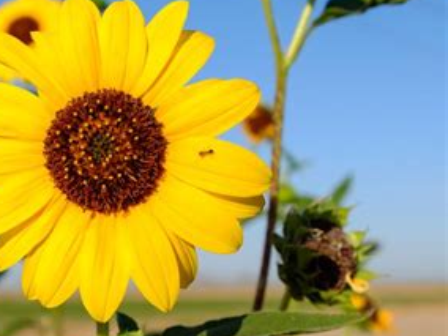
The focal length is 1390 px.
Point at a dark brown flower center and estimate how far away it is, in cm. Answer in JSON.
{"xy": [106, 150], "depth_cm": 39.3}
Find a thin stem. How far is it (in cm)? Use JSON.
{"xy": [308, 7], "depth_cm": 45.4}
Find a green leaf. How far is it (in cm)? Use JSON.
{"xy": [242, 333], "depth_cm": 36.3}
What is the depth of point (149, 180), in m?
0.384
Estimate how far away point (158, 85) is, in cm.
38.1
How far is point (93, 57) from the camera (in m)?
0.379
